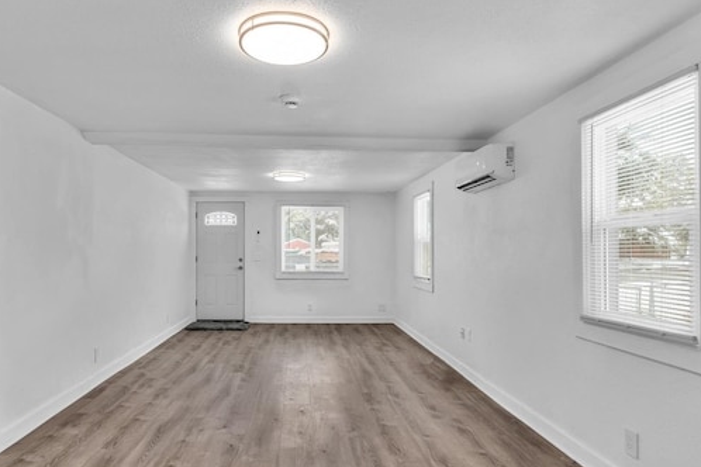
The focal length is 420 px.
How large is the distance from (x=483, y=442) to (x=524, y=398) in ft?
2.04

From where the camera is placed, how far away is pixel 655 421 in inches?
84.2

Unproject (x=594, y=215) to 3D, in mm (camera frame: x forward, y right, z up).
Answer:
(2631, 1424, 97)

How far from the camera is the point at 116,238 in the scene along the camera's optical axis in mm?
4251

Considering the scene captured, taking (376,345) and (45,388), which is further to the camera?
(376,345)

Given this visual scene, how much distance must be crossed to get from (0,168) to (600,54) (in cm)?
359

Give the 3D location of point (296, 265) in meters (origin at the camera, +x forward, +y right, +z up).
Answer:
(7.41, -0.98, -0.57)

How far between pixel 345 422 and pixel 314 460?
2.05 ft

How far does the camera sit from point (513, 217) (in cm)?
354

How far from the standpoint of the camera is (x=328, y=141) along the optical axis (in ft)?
12.7

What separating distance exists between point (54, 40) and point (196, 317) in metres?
5.77

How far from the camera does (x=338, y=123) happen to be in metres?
3.49

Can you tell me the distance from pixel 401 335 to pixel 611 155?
14.6ft

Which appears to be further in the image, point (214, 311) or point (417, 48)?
point (214, 311)

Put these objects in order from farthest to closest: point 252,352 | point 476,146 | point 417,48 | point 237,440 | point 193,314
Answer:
point 193,314 > point 252,352 > point 476,146 > point 237,440 > point 417,48

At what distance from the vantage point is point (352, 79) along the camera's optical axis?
2643 millimetres

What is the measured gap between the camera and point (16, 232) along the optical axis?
2696mm

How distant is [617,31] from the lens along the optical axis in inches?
84.8

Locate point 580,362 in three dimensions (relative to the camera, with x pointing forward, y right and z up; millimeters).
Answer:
(2692, 1397, -794)

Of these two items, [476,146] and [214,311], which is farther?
[214,311]

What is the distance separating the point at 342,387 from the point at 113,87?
3.06 m

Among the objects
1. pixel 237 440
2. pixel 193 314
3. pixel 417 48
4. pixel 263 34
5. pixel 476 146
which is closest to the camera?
pixel 263 34

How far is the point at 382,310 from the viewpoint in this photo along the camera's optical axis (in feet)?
24.8
